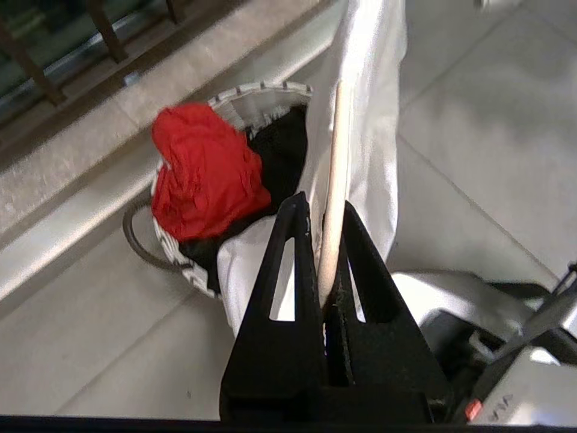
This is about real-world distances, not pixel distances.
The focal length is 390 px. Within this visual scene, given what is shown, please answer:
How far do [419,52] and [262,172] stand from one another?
0.719 m

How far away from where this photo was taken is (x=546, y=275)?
933 mm

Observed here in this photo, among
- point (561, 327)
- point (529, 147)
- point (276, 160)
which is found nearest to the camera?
point (561, 327)

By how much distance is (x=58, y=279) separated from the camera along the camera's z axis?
87.3 cm

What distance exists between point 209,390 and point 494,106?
100.5 centimetres

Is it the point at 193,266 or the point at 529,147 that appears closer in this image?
the point at 193,266

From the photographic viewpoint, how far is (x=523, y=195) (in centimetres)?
98.8

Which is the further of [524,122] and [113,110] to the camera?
[524,122]

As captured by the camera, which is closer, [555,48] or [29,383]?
[29,383]

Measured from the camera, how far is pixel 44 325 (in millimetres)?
843

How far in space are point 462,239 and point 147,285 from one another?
751 mm

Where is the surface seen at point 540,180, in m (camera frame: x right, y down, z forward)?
(0.639, -0.092, 1.001)

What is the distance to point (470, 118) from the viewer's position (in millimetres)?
1043

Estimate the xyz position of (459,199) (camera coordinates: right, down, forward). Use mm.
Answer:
(424, -41, 979)

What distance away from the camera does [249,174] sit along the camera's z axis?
1.978 feet

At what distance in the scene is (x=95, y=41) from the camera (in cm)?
68.6

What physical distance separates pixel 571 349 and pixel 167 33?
2.504ft

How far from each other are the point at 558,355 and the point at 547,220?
2.088 ft

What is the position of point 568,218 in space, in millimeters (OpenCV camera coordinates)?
(694, 4, 976)

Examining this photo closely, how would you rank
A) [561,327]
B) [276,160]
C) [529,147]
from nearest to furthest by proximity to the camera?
1. [561,327]
2. [276,160]
3. [529,147]

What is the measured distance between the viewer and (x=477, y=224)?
962 mm

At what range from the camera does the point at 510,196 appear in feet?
3.233

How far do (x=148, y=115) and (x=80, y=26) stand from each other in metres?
0.171
